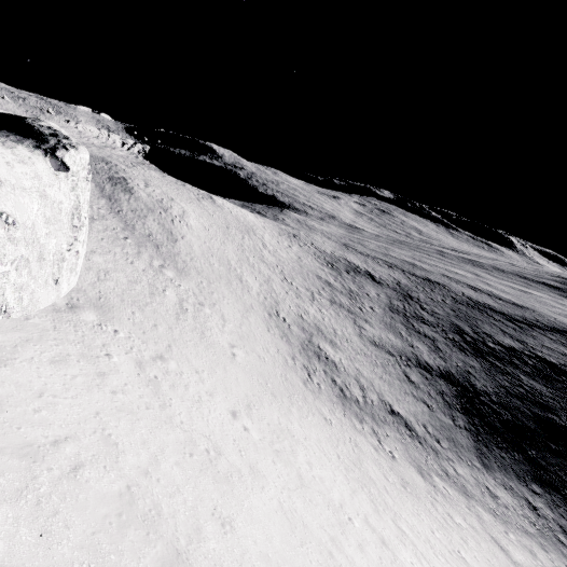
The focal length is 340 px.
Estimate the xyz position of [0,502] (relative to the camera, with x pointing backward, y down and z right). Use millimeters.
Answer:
(-7123, 4248, -5480)

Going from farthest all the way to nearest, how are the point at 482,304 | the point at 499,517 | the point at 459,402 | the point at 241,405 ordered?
the point at 482,304 → the point at 459,402 → the point at 499,517 → the point at 241,405

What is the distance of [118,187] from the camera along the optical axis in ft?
125

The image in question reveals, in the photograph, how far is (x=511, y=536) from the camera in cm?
2465

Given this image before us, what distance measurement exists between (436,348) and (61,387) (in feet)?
159

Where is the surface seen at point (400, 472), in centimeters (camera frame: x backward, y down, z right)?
(-2599, 1400, 874)

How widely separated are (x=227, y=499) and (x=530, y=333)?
72730 millimetres

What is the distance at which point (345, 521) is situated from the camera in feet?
51.3

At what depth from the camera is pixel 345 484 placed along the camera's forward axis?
64.9 ft

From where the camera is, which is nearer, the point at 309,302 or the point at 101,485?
the point at 101,485

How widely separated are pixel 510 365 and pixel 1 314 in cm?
5930

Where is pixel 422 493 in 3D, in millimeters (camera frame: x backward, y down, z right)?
(-24690, 14732, 9815)

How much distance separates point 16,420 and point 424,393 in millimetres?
38730

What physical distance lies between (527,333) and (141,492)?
2944 inches

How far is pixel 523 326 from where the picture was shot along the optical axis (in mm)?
68206

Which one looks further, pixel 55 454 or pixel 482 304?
pixel 482 304

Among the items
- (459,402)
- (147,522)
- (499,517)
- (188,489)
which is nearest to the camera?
(147,522)

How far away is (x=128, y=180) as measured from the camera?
41.8 metres

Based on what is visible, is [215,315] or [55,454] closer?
[55,454]

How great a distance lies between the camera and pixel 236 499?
1197 cm

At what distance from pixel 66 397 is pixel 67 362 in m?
2.26

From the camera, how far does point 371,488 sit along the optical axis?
2122 cm

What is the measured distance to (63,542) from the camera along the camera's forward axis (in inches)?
280
